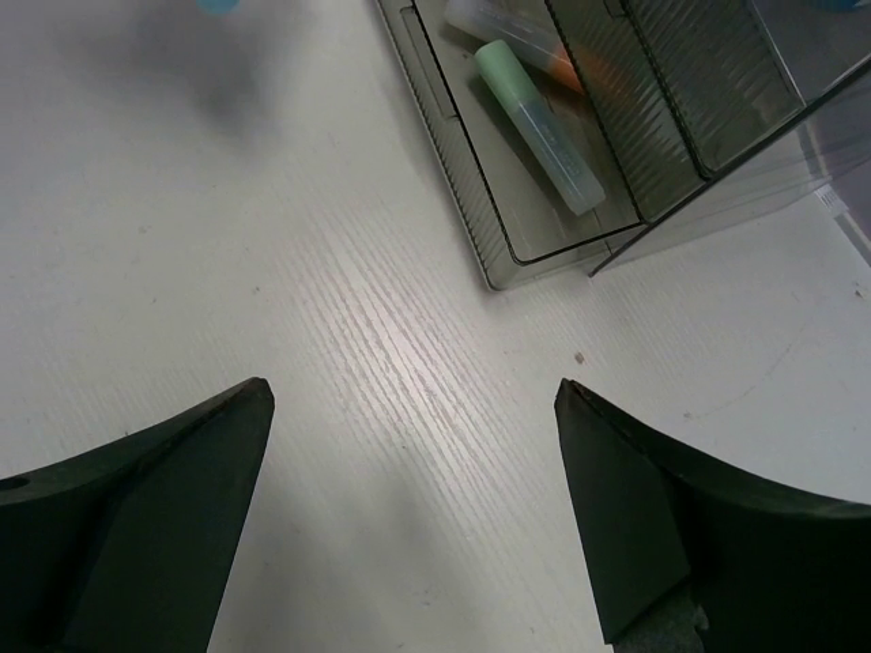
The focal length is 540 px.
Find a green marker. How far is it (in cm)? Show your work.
Location: (504, 74)
Endpoints: (485, 46), (592, 207)
Size in the image = sqrt((592 - 485)^2 + (207 - 46)^2) = 193 px
True size ≈ 11.6 cm
Depth = focal length * true size / size in the image = 540 * 11.6 / 193 = 32.5 cm
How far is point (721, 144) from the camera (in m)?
0.210
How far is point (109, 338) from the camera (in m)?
0.276
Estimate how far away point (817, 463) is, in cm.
32.0
